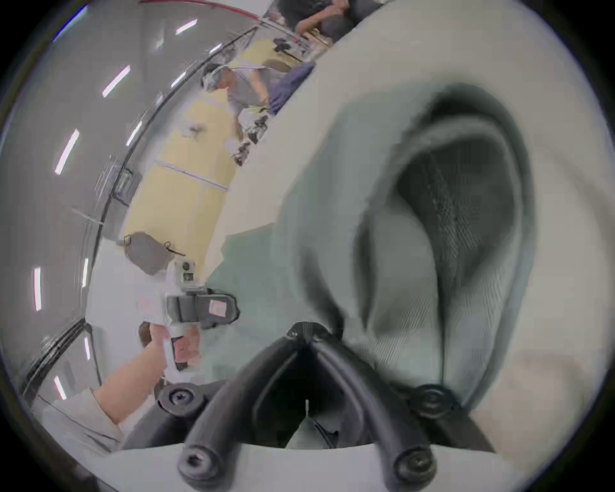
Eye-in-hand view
How far into the scene is point (161, 186), counting from the camera? Answer in m.
Answer:
Roughly 1.37m.
How far into the scene is point (232, 177), counting from the camera? Answer in m.
Answer:
Roughly 1.77m.
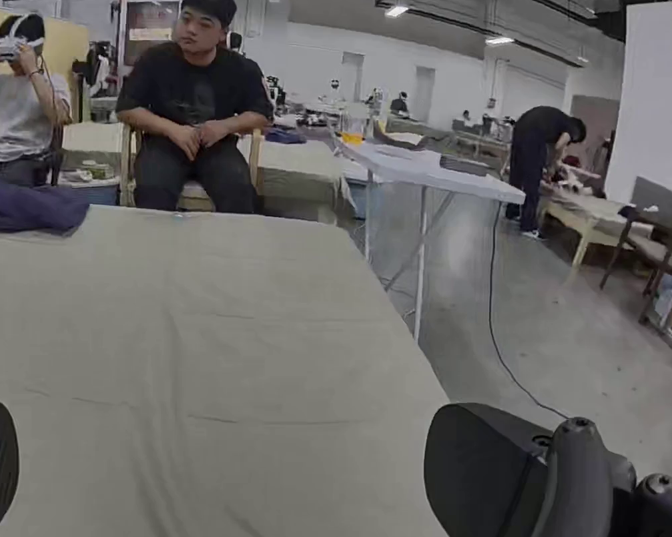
How far into the scene is point (520, 343), counting from the camera? Answer in m.
Answer:
Roughly 1.74m.
How far into the scene is point (319, 347), counting from the camera? Answer in m.
Answer:
Roughly 0.60m.
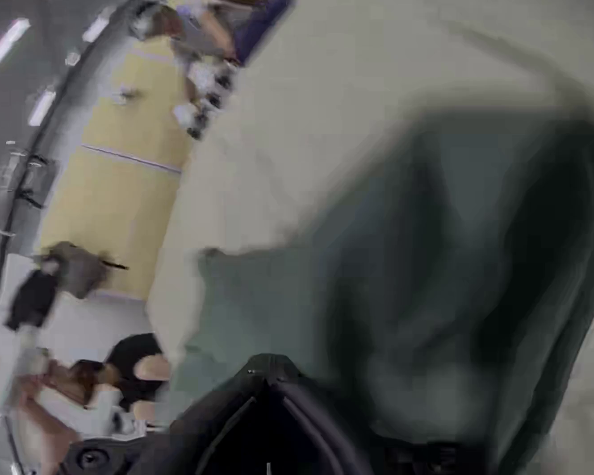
How far into the scene is point (84, 255), counting from the camera? Answer in m.
Answer:
Roughly 1.32m.
How far into the scene is point (113, 112), counting from the camera? Answer in m.
Answer:
Roughly 1.44m.
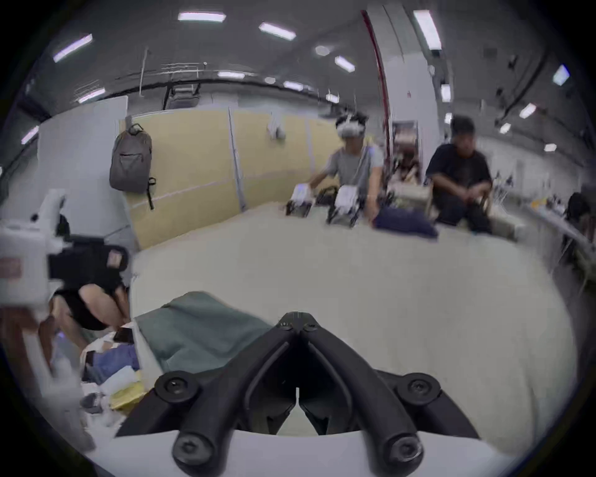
How far into the scene is point (262, 170), counting from the camera? Answer in m.
Answer:
Roughly 1.65m.
How far into the scene is point (192, 212), counting from the camera? Answer in m.
Answer:
Roughly 1.28m.
